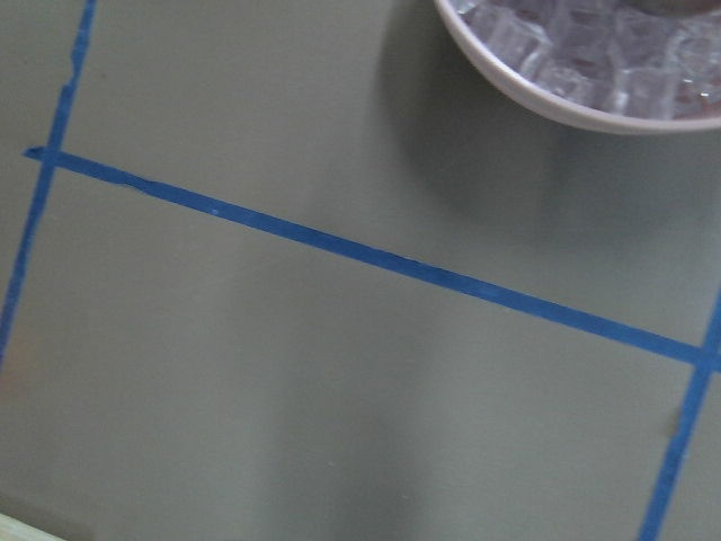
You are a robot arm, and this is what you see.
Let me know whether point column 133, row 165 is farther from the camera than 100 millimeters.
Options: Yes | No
Yes

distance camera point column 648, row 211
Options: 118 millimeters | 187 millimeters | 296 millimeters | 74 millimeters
296 millimeters

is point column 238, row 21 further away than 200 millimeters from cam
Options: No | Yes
Yes

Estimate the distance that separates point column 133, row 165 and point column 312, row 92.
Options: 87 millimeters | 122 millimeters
122 millimeters

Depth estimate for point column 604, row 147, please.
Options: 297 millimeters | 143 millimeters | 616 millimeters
297 millimeters

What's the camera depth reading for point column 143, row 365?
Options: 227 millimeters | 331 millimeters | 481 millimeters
331 millimeters

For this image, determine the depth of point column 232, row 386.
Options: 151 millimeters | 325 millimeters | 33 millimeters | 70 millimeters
325 millimeters

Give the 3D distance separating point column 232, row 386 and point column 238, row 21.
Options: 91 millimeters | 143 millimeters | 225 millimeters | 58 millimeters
225 millimeters

